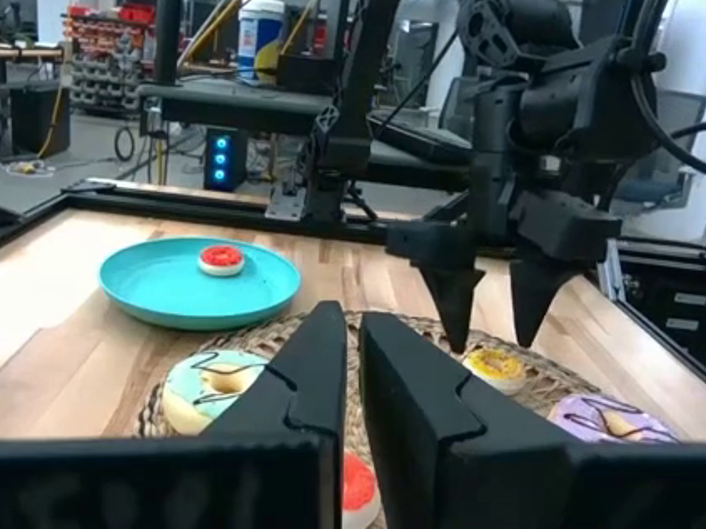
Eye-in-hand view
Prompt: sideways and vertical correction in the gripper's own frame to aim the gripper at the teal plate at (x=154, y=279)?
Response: Left 14.4 cm / down 14.1 cm.

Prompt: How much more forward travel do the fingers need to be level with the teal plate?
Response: 32.7 cm.

